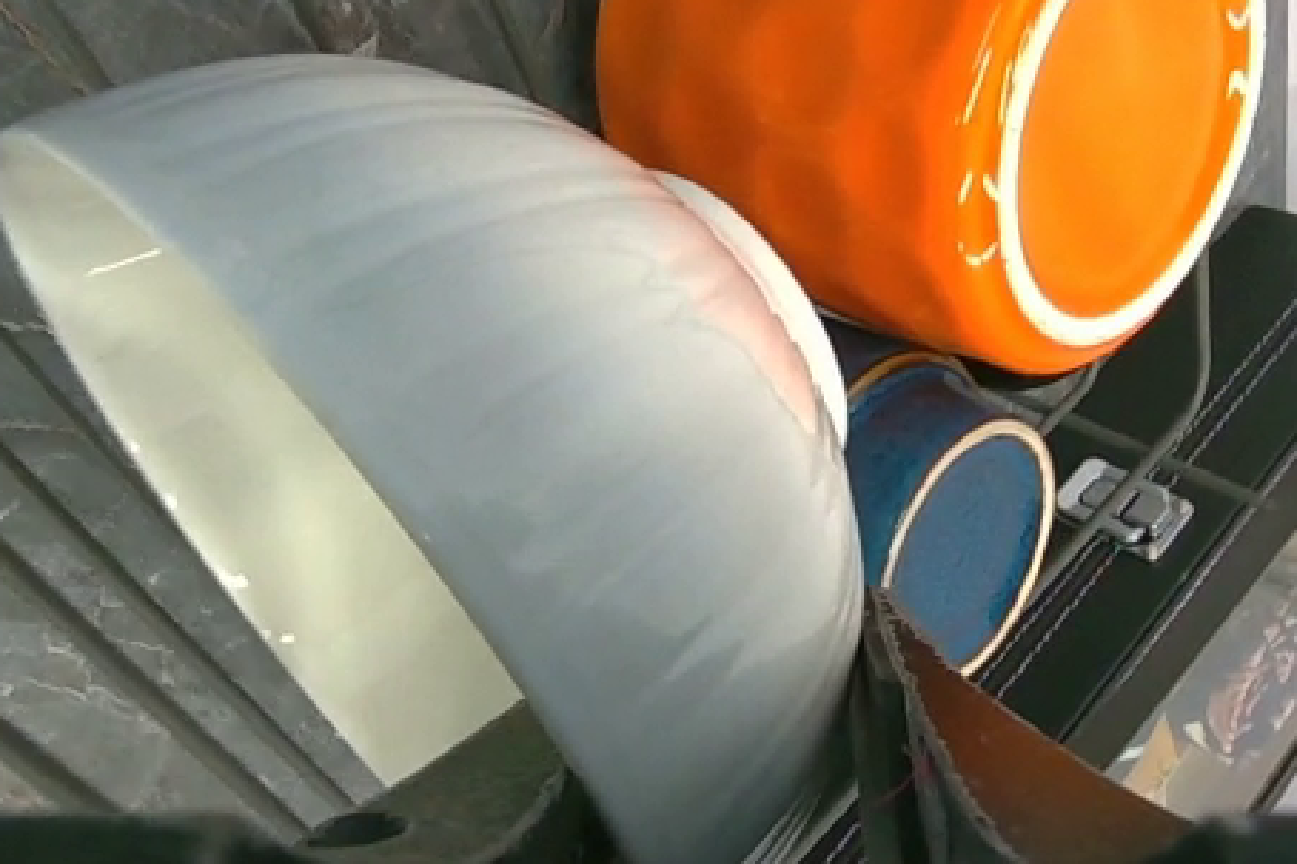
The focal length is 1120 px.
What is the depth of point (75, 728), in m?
0.198
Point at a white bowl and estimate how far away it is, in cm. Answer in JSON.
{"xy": [483, 426], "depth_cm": 8.1}
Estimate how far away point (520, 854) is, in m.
0.066
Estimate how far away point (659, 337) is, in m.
0.093
